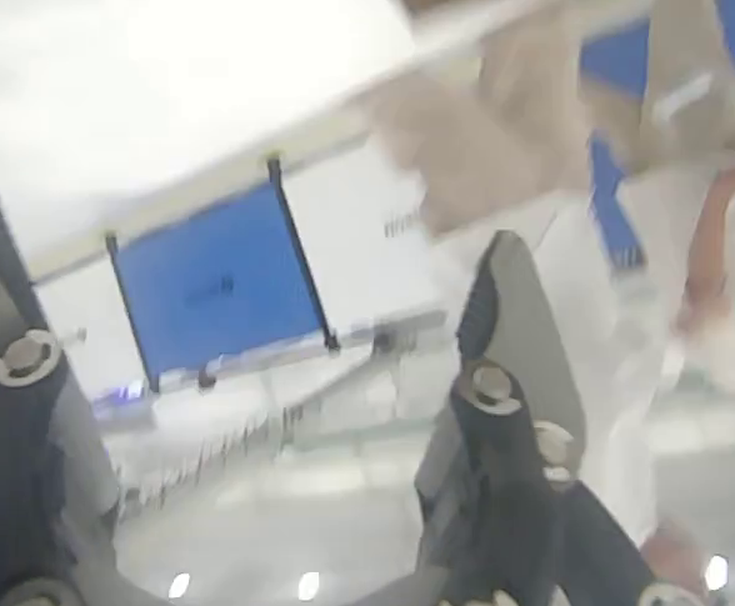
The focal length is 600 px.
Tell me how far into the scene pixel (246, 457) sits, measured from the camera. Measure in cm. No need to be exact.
Around 620 cm.
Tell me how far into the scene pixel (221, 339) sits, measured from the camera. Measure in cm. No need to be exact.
Around 361 cm.
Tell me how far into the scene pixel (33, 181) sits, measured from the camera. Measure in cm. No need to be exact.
Around 49 cm.
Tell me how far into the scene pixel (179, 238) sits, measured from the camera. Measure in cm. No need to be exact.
Around 368 cm.
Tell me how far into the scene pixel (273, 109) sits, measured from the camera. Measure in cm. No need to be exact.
Around 53 cm.
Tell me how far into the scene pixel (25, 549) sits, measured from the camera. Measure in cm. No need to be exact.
Around 7 cm.
